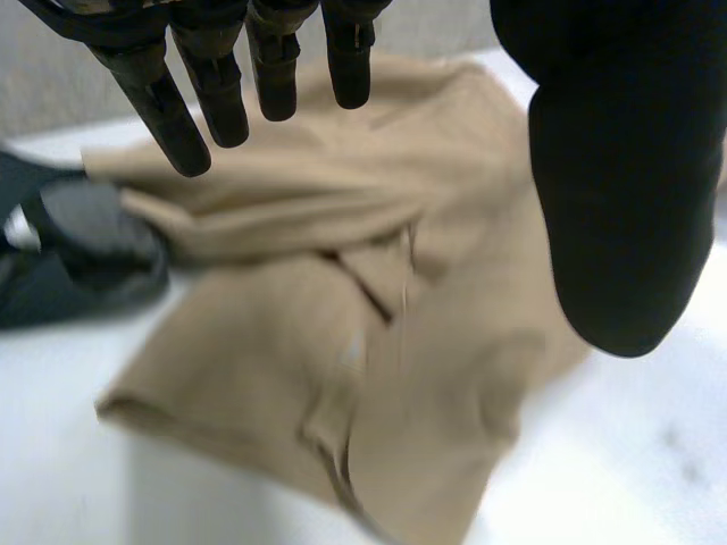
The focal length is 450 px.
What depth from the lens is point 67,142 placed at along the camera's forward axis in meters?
0.578

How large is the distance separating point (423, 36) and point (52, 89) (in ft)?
1.833

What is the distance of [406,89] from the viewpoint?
42.6cm

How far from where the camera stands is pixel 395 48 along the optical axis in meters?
0.743

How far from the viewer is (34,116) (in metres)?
0.558

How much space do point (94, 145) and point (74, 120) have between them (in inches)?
1.88

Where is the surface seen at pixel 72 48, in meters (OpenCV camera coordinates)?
(-0.359, -0.280, 0.543)

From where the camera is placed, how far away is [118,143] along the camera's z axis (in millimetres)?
580

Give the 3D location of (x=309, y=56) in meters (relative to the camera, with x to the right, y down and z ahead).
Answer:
(-0.084, -0.337, 0.679)

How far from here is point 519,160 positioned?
1.280 ft

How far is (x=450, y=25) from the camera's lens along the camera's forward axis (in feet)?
2.528

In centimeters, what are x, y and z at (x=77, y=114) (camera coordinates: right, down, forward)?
(-37.6, -21.3, 57.9)

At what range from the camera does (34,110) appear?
1.823ft

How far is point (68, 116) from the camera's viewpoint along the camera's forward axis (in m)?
0.575
